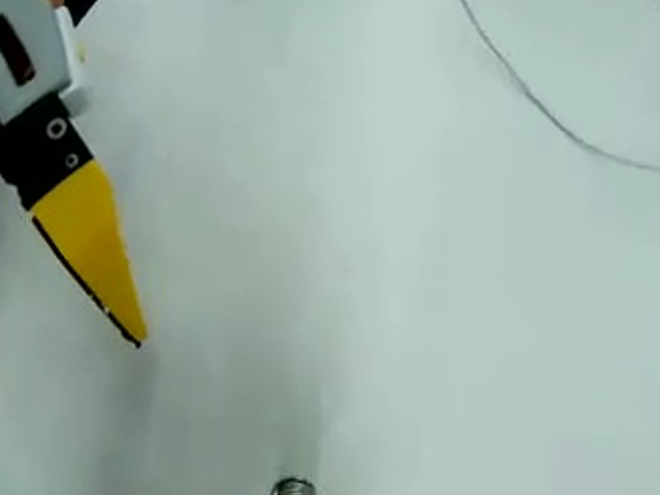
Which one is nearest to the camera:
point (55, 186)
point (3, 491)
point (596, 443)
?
point (55, 186)

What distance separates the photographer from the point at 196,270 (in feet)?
0.533

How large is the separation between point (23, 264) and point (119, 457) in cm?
9.6

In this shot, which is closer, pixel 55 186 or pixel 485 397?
pixel 55 186

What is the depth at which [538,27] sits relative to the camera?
256 mm

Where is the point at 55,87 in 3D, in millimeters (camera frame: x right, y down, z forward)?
(-66, -42, 83)

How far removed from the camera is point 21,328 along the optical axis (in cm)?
14.3

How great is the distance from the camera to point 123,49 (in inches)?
7.92

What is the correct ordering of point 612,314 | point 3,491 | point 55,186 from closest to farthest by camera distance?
point 55,186 → point 3,491 → point 612,314

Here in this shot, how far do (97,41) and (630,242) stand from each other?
32.7 centimetres

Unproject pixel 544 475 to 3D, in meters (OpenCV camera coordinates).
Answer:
(0.097, 0.096, 0.150)

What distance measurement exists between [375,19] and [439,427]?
8.74 inches

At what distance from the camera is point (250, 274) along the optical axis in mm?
165

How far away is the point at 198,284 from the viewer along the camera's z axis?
160 mm

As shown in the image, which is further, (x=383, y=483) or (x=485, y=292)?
(x=485, y=292)

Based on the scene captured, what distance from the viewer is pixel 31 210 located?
0.272 ft

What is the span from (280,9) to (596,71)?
22.5 cm

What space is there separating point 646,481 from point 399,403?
0.157 metres

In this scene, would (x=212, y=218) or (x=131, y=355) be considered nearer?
(x=131, y=355)

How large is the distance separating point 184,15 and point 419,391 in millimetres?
237

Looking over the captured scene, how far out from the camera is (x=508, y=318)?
17.2 centimetres

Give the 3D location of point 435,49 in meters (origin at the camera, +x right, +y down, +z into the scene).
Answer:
(0.063, -0.118, 0.225)

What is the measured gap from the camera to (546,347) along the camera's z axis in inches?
6.71
